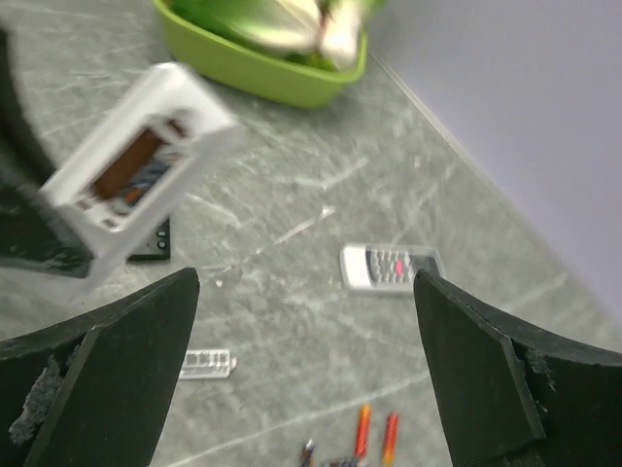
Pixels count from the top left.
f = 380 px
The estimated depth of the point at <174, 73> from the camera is 17 cm.
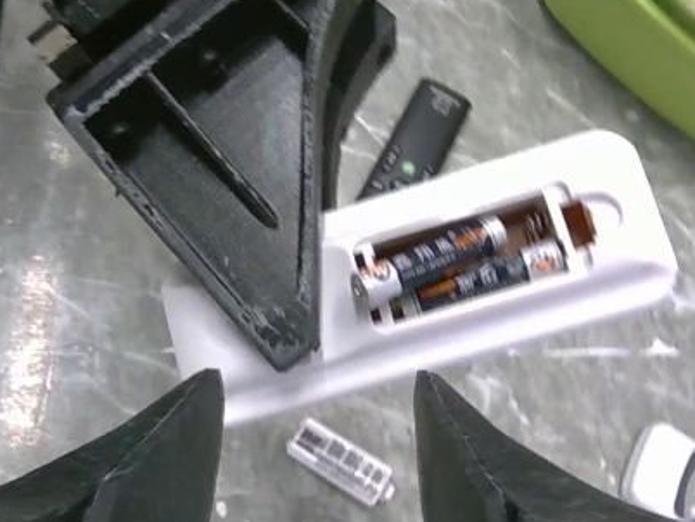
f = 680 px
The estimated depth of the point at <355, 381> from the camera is 17 cm.
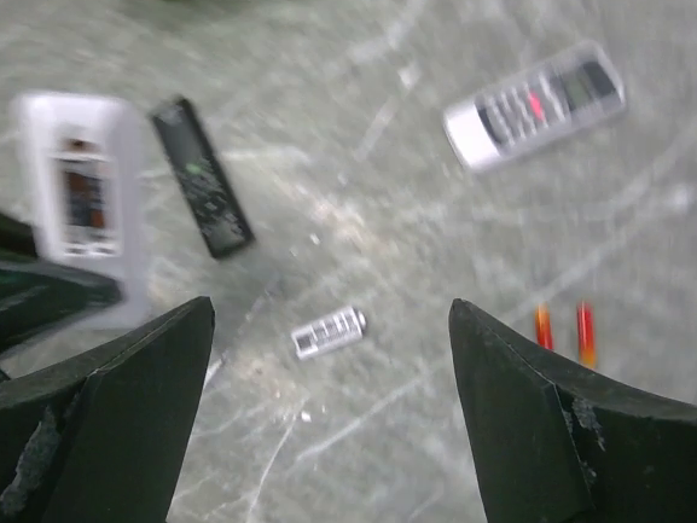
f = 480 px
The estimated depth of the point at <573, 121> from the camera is 36 cm.
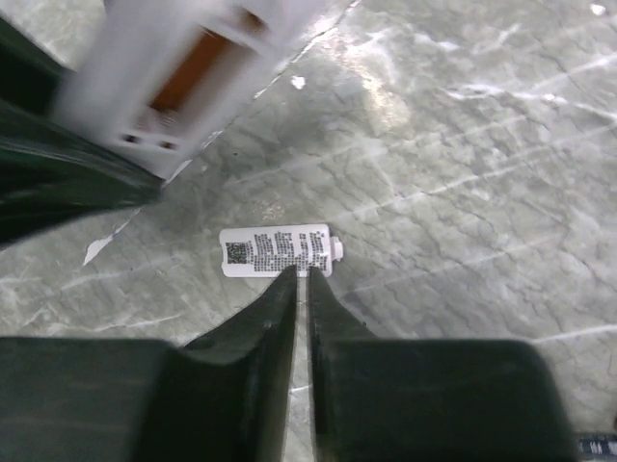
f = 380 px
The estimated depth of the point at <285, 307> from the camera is 10 cm.
